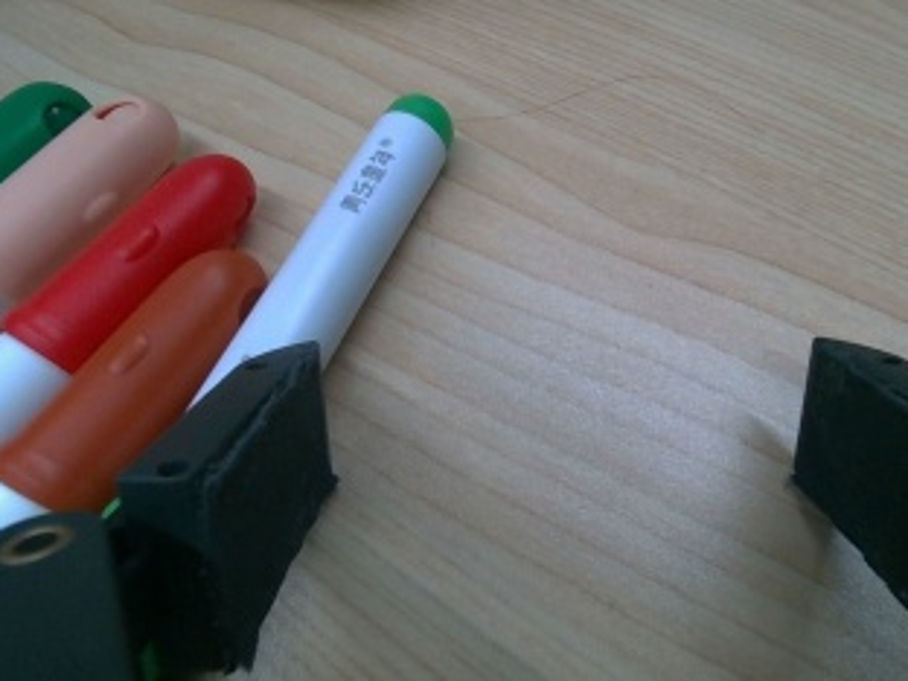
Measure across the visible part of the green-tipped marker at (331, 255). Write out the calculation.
Physical size: about 1.5 cm
Edges: (301, 236), (374, 283)
Apparent size = sqrt((374 - 301)^2 + (283 - 236)^2) = 87 px
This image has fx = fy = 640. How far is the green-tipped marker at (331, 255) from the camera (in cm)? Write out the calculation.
Distance from the camera = focal length * physical size / apparent size = 640 * 1.5 / 87 = 11.0 cm
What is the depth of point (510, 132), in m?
0.140
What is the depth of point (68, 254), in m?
0.113
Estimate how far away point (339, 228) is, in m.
0.108
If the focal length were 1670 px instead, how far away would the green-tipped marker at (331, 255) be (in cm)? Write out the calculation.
Distance from the camera = focal length * physical size / apparent size = 1670 * 1.5 / 87 = 28.8 cm
